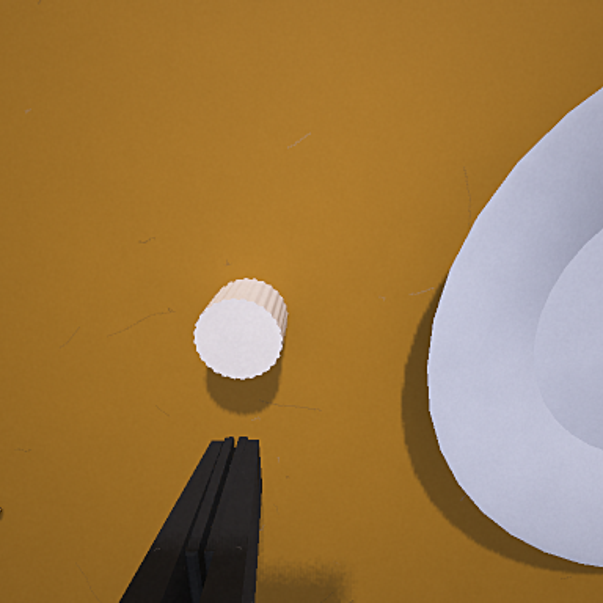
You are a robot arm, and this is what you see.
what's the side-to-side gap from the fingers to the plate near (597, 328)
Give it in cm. Right 9.6 centimeters
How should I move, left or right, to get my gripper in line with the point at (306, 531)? Right
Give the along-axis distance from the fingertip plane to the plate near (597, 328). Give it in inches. 0.9 inches
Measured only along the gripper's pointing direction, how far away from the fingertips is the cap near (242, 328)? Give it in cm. 1.1 centimeters
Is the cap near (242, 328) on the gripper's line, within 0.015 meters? No
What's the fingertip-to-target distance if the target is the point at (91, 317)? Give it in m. 0.059 meters
